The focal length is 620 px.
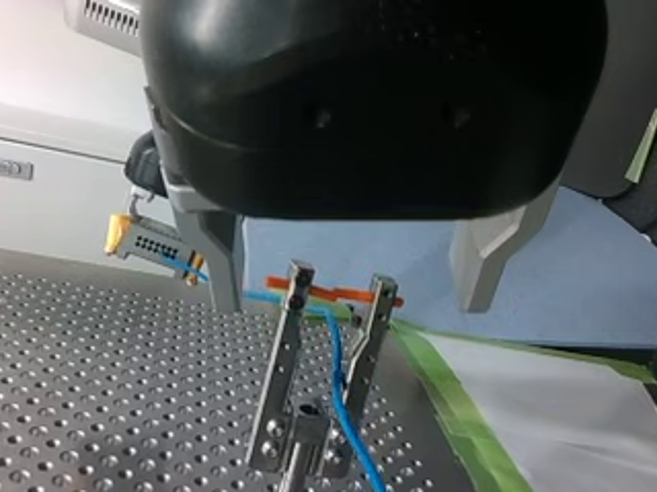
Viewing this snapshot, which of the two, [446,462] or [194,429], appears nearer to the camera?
[194,429]

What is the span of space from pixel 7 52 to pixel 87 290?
835 mm

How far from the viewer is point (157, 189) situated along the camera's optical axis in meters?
0.386

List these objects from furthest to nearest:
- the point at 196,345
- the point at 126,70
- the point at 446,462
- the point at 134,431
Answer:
the point at 126,70, the point at 196,345, the point at 446,462, the point at 134,431

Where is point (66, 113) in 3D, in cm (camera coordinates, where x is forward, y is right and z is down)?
(120.7, -50.9, -25.7)

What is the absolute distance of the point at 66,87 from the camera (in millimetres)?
1205

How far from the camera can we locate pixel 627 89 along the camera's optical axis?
1069mm

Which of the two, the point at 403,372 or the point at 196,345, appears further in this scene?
the point at 403,372

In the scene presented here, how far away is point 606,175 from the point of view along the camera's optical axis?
3.718 feet

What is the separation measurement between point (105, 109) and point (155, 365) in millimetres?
918

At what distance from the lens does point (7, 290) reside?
50.6cm

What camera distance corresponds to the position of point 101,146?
1.033m

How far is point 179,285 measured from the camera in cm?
61.2

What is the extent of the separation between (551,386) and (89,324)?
43.2 centimetres

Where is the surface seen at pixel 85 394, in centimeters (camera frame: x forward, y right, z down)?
(38.6, -15.3, 9.4)

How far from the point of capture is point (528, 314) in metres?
0.780

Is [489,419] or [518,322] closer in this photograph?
[489,419]

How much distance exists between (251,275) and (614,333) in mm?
448

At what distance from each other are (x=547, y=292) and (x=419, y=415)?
0.427 metres

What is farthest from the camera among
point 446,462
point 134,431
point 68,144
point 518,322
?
point 68,144

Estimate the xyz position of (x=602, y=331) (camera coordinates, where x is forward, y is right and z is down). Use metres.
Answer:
(0.775, 0.334, 0.104)

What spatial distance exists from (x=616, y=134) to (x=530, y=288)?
1.409ft

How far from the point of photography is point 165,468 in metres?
0.335
